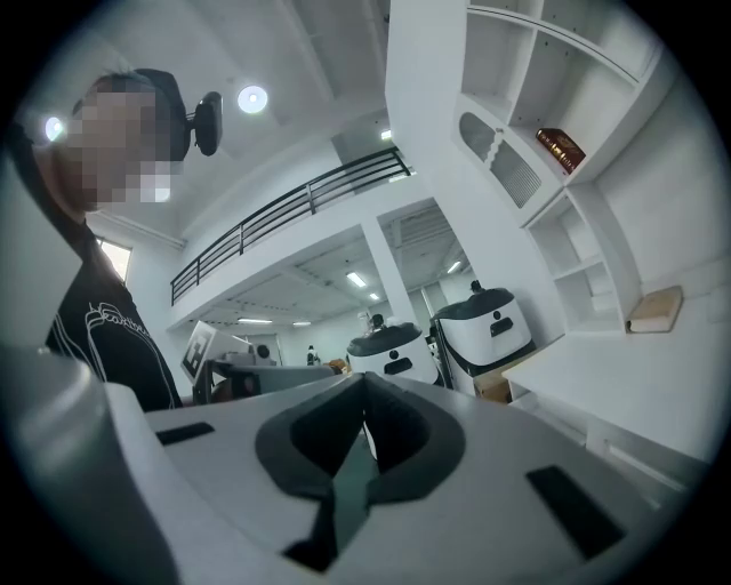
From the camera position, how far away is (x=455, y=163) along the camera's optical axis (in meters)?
1.154

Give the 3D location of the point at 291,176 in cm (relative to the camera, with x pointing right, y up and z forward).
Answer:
(-135.9, 214.8, 269.9)

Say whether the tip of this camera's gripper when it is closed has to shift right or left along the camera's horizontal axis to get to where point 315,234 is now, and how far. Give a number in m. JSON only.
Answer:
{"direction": "left", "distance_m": 0.634}

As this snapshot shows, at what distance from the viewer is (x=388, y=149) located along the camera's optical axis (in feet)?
7.634

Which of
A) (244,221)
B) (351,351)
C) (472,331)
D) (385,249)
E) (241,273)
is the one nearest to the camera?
(472,331)

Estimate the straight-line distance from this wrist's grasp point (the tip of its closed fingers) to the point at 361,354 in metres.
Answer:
0.947

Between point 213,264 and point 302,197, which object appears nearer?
point 302,197

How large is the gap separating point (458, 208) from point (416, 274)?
3.850m

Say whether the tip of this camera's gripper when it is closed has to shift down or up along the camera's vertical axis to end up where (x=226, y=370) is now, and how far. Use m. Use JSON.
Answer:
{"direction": "down", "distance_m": 0.022}

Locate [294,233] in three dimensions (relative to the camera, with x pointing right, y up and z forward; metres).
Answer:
(-0.979, 0.810, 2.205)

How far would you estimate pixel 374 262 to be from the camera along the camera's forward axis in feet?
12.239

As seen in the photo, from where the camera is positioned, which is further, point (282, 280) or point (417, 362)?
point (282, 280)

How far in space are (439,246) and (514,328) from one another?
349.4 cm

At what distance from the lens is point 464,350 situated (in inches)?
37.08

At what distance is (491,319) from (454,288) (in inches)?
205.63

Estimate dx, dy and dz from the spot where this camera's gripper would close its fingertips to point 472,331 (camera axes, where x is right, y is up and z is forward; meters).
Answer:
(0.634, -0.178, 0.799)

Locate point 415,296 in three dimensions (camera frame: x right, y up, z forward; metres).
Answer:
(1.733, -0.138, 5.865)

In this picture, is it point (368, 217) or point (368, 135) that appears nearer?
point (368, 217)

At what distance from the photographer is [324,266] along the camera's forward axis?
10.869 ft

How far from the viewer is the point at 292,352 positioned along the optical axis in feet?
19.371

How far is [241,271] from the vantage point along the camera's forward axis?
238.5 cm

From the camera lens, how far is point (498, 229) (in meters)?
1.023

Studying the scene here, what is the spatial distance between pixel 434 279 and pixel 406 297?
452.3 cm

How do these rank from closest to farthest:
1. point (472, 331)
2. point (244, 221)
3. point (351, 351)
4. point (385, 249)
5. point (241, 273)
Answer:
point (472, 331), point (351, 351), point (385, 249), point (241, 273), point (244, 221)

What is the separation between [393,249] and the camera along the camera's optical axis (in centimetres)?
312.7

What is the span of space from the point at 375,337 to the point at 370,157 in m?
2.820

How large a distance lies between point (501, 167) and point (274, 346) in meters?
7.287
